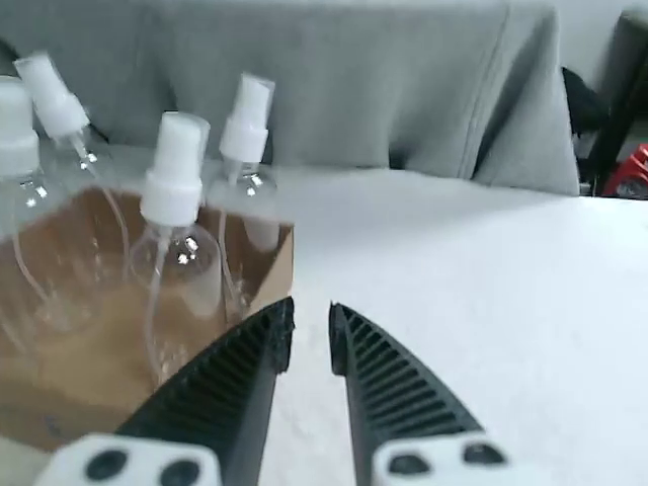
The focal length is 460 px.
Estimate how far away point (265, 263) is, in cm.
28.7
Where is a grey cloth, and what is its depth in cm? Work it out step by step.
Location: (443, 88)
Opposite edges: (9, 42), (565, 100)
Apparent size = sqrt((565 - 9)^2 + (100 - 42)^2) = 559 px
Real size: about 41.2 cm
Depth = focal length * real size / apparent size = 460 * 41.2 / 559 = 33.9 cm
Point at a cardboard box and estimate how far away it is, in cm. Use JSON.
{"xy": [91, 382], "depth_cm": 24.8}
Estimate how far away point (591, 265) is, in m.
0.38
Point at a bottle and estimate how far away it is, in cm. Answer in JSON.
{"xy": [57, 110], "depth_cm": 23.6}
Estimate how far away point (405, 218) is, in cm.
42.7
